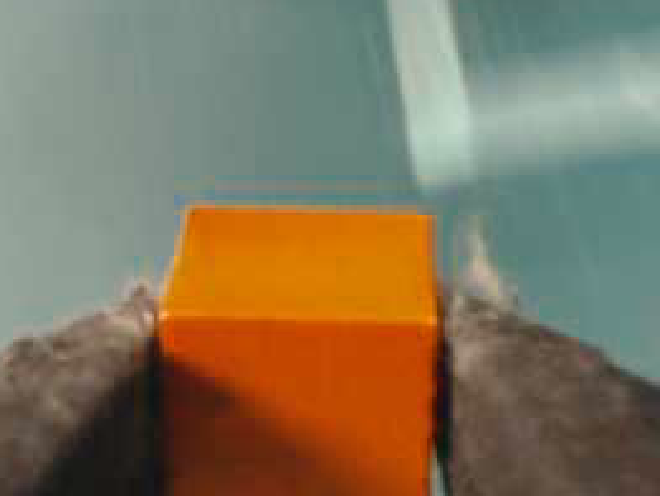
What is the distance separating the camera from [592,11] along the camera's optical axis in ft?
1.02

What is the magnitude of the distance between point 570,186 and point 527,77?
0.02 m

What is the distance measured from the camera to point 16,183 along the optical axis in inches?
12.09

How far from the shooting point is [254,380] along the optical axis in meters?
0.14

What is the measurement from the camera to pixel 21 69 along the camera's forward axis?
1.028 feet

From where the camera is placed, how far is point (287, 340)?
0.457ft

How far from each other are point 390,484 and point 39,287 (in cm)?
16.6

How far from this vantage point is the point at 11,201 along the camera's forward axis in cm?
30.6

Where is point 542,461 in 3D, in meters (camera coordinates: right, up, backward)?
(0.014, -0.014, -0.110)

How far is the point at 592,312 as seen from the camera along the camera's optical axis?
0.30m

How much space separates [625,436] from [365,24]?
0.683 feet

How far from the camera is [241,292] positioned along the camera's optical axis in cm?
14.2

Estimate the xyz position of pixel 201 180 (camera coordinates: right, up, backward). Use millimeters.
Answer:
(-24, 12, -305)

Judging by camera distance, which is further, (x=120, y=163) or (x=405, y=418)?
(x=120, y=163)

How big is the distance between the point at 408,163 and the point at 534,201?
0.02 m

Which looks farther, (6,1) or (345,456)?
(6,1)

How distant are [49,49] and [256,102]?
4.2cm

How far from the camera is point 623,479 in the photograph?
0.336 ft

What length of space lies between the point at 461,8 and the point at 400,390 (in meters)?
0.18

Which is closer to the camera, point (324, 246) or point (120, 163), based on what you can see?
point (324, 246)

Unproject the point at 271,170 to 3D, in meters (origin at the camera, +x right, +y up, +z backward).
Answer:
(-0.011, 0.014, -0.304)
